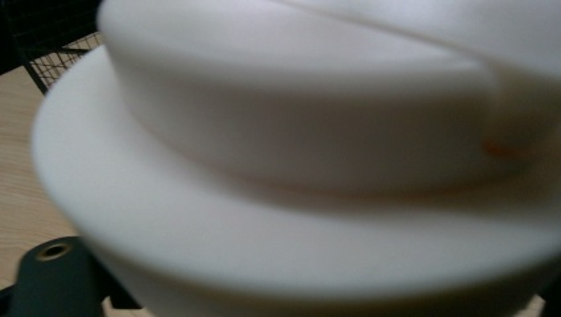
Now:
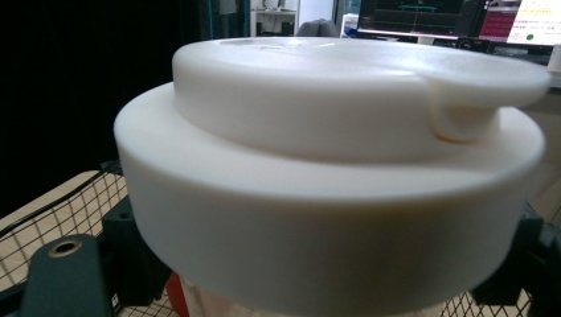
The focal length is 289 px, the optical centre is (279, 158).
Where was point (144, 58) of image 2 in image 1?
out of view
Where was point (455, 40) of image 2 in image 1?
out of view
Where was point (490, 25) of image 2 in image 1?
out of view
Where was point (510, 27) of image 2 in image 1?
out of view
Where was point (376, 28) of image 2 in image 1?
out of view
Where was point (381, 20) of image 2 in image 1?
out of view
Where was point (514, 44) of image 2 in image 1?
out of view
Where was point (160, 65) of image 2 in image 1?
out of view
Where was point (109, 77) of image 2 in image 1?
out of view
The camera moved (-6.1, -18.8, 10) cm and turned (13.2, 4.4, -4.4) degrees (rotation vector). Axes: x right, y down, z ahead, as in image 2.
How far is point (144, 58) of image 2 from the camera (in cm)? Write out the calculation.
Match in image 1: out of view, so can't triangulate
Depth by eye ≈ 119.4 cm
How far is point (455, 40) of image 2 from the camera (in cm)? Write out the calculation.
Match in image 1: out of view, so can't triangulate
Depth by eye ≈ 172.0 cm
